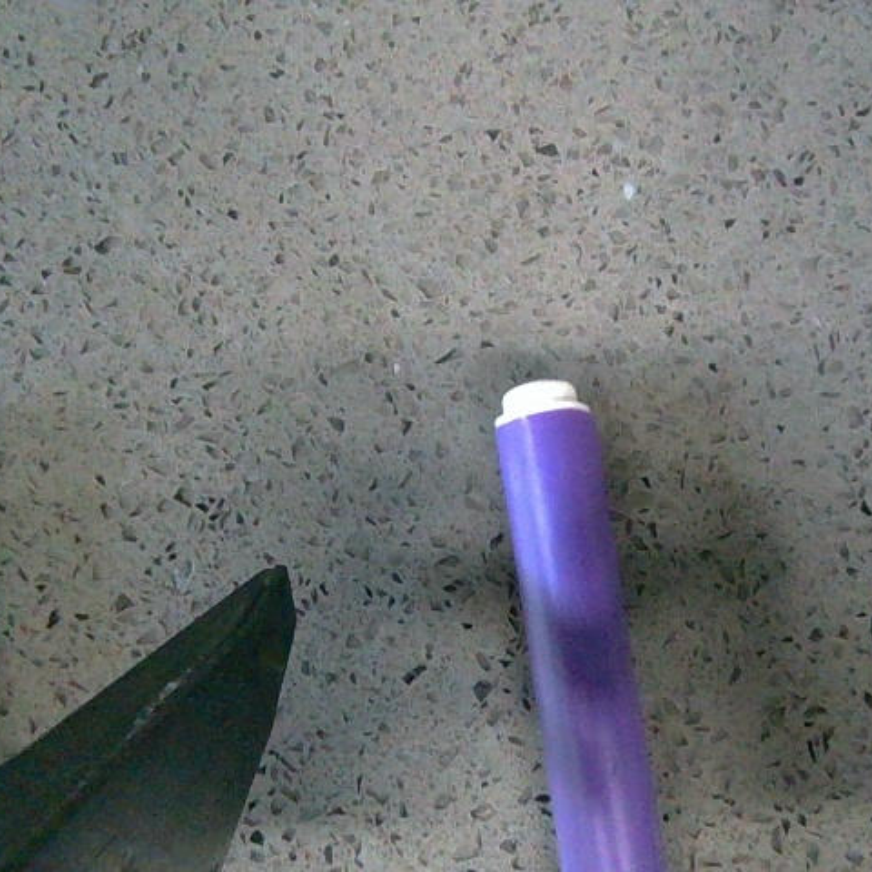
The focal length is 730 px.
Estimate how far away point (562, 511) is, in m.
0.108
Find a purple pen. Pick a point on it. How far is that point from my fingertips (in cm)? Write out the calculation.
Where the fingertips would meet: at (577, 598), depth ≈ 10.2 cm
Purple pen: at (547, 440), depth ≈ 10.8 cm
Ahead = object depth - fingertip depth = 10.8 - 10.2 = 0.6 cm
Right of the fingertips ≈ -0.4 cm
Down from the fingertips ≈ -2.2 cm
Total distance = √(ahead² + right² + down²) = √(0.6² + (-0.4)² + (-2.2)²) = 2.3 cm
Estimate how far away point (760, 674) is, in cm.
11.7
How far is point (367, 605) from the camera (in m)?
0.118
